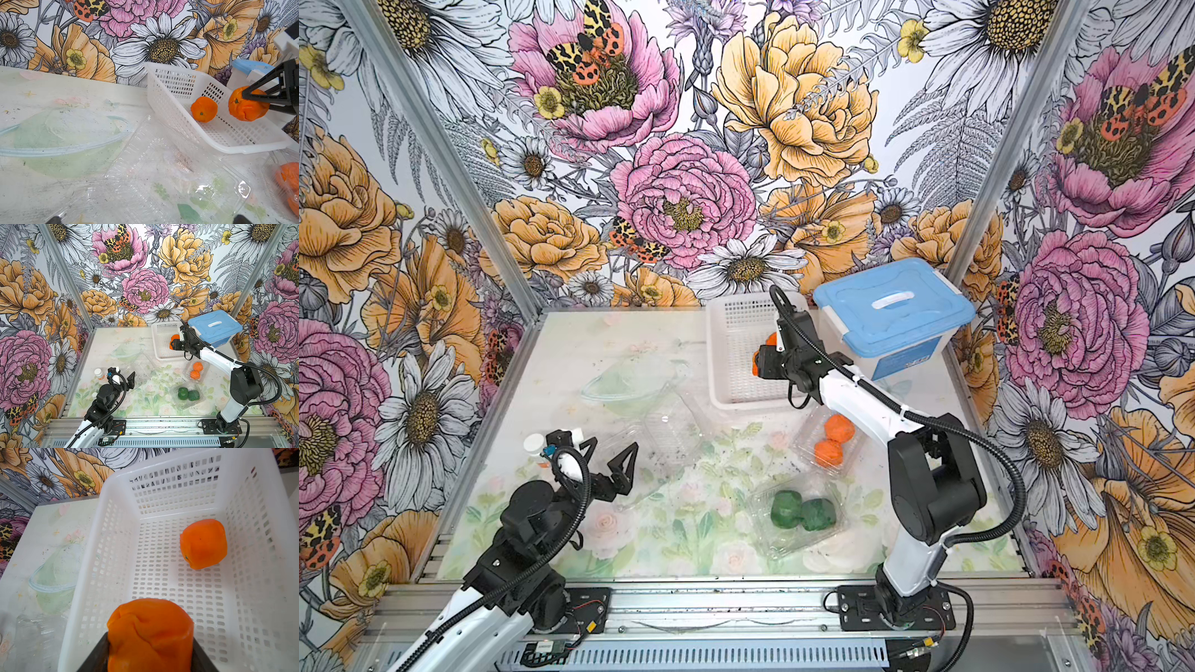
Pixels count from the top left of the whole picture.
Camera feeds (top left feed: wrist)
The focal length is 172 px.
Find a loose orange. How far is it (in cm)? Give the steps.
Position in the image: (204, 109)
Opposite edges: (195, 101), (213, 118)
Size in the image = sqrt((213 - 195)**2 + (118 - 101)**2) = 25 px
Real size ~ 7.1 cm
Depth = focal length * real size / size in the image = 172 * 7.1 / 25 = 48.8 cm
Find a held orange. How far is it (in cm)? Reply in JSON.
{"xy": [247, 108], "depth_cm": 34.0}
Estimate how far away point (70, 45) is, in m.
0.502
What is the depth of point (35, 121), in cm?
33.1
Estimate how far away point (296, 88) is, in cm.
27.8
